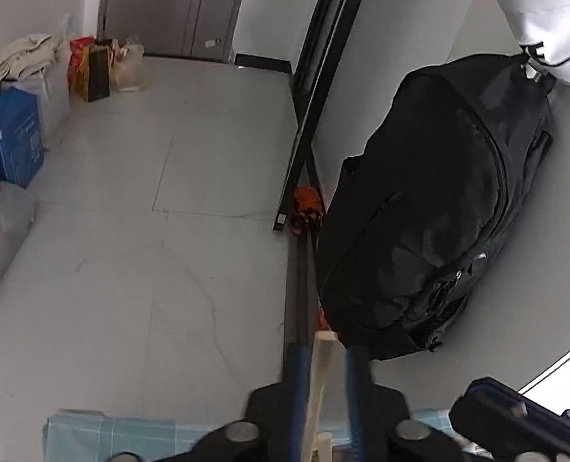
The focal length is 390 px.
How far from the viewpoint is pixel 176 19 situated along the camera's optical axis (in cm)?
199.9

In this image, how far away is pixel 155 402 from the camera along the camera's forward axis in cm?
72.0

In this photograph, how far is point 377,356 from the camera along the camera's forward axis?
0.551 m

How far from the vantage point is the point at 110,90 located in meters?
1.624

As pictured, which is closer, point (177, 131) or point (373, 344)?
point (373, 344)

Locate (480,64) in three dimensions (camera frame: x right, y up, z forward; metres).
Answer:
(0.229, 0.209, 0.394)

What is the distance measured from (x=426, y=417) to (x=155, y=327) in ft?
2.181

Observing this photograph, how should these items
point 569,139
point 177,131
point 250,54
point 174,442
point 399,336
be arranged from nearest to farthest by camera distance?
1. point 174,442
2. point 569,139
3. point 399,336
4. point 177,131
5. point 250,54

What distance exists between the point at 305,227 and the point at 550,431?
1.054 meters

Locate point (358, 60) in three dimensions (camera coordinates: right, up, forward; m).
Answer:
(0.215, 0.531, 1.096)

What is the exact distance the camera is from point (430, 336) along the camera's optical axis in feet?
1.554

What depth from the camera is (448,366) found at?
1.731ft

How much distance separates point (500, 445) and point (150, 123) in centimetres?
161.8

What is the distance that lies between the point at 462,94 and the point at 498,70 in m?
0.071

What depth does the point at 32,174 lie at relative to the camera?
1098mm

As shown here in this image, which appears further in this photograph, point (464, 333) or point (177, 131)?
point (177, 131)

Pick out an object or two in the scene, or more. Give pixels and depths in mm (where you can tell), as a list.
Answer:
- black backpack [436,225]: 390 mm
- teal checked tablecloth [99,437]: 290 mm
- wooden chopstick [313,417]

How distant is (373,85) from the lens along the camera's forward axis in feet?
3.211
